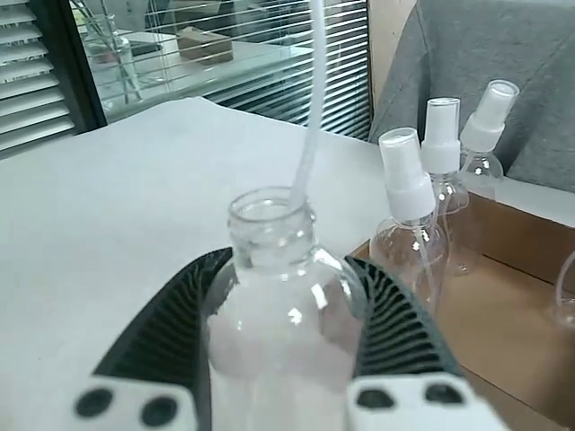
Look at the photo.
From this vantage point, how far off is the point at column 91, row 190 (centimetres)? Roughly 50.0 centimetres from the viewpoint.
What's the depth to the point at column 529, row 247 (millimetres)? Depth: 310 millimetres.
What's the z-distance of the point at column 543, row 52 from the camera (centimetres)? Its depth is about 37.5 centimetres.
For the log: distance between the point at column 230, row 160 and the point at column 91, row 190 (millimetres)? Just about 180 millimetres.
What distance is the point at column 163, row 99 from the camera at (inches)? Close to 33.1 inches.
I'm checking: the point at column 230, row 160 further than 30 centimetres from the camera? Yes
